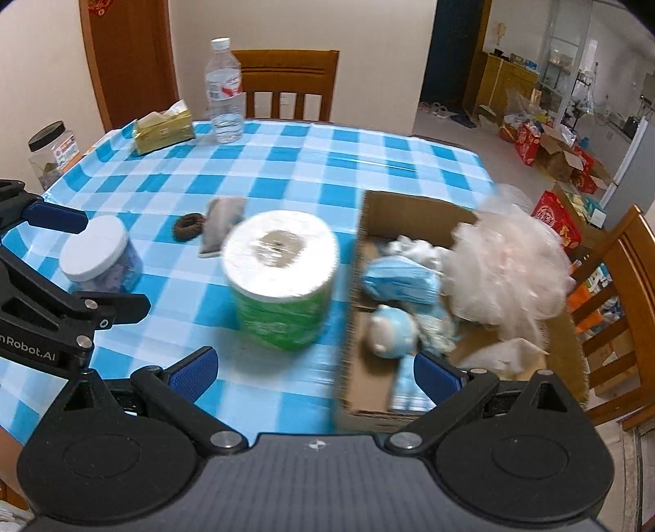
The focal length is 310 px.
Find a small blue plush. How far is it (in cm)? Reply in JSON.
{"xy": [391, 332], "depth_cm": 25.5}
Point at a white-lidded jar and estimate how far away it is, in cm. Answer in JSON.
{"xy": [98, 256], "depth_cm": 27.6}
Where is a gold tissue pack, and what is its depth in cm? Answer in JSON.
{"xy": [164, 129], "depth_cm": 52.6}
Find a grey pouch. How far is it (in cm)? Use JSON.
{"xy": [223, 223], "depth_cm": 36.9}
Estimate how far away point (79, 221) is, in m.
0.18
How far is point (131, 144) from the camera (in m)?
0.58
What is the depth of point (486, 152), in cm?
233.5
